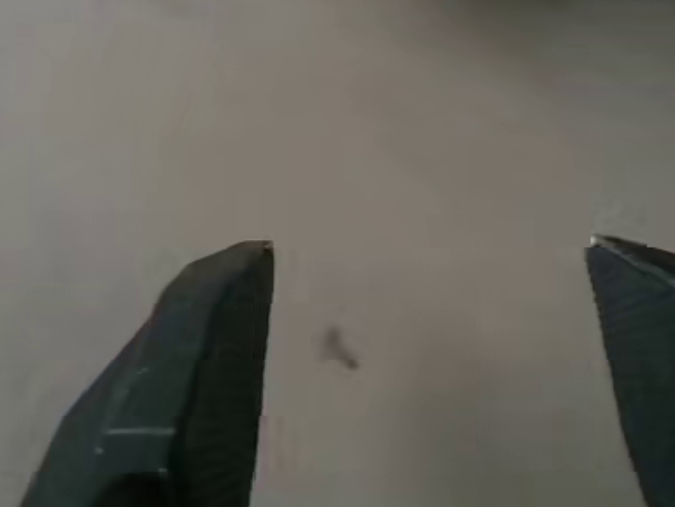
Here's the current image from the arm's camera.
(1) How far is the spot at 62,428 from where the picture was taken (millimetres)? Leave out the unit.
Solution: 67
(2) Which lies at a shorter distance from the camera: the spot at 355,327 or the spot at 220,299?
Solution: spot at 220,299
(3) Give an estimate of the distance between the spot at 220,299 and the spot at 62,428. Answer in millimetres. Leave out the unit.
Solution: 20
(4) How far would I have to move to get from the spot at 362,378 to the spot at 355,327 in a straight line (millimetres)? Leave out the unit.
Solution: 13
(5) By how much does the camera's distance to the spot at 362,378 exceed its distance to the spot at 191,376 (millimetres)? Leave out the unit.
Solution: 45
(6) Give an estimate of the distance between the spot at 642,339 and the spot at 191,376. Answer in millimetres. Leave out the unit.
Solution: 54
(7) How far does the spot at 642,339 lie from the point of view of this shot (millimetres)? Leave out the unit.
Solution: 84
